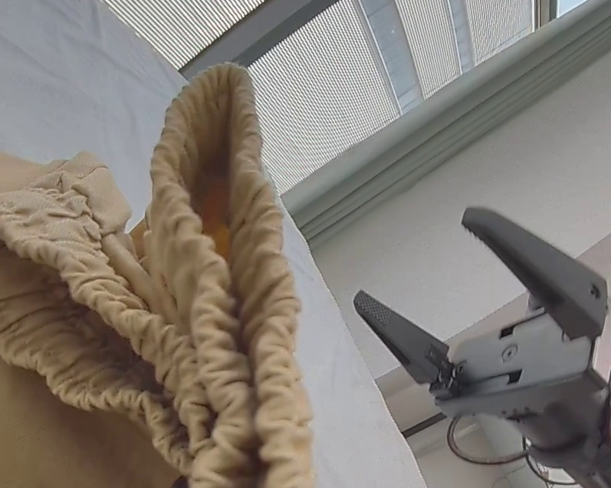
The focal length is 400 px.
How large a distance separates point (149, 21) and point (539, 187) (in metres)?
1.80

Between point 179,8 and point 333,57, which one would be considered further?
point 333,57

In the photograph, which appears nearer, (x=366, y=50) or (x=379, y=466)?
(x=379, y=466)

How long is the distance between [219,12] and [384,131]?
0.88 meters

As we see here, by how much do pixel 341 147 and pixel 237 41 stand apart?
72.9 cm

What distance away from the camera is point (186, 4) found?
43.63 inches

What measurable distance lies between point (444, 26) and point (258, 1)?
2.600 feet

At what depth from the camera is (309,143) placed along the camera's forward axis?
172.7cm

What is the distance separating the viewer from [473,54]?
67.68 inches

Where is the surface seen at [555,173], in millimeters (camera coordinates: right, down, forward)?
(1219, -349, 1810)

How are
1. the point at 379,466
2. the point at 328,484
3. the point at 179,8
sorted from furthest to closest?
1. the point at 179,8
2. the point at 379,466
3. the point at 328,484

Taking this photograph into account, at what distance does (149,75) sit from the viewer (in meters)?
0.78

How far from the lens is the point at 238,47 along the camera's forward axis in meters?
1.24

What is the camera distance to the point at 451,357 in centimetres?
24.2

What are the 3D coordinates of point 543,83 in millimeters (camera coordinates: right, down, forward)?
(1245, -822, 1879)

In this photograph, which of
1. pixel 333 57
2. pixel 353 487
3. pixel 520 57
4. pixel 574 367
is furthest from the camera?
pixel 520 57

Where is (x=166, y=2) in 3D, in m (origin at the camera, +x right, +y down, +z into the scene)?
(-0.395, -0.751, 1.068)

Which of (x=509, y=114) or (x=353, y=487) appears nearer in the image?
(x=353, y=487)

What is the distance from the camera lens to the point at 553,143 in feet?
6.11

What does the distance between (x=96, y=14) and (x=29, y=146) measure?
597 mm

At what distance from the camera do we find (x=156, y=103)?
69.4 centimetres

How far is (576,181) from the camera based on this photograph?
1763mm

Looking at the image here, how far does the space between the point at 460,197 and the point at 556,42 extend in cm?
92.8
